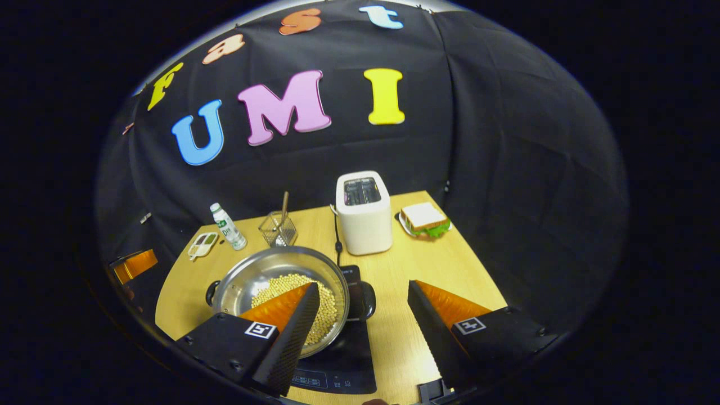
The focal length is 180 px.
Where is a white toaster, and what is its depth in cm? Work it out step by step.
Pixel: (363, 221)
Endpoints: (338, 216), (390, 208)
Size in pixels = √((390 − 338)² + (216 − 208)²) = 53 px
True size ≈ 11.1 cm
Depth = focal length × true size ÷ size in pixels = 180 × 11.1 ÷ 53 = 37.7 cm
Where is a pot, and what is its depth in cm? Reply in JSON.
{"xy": [276, 262], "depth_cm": 35.1}
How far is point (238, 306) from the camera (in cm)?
27.1
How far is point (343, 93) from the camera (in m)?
0.55
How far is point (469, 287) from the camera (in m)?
0.30
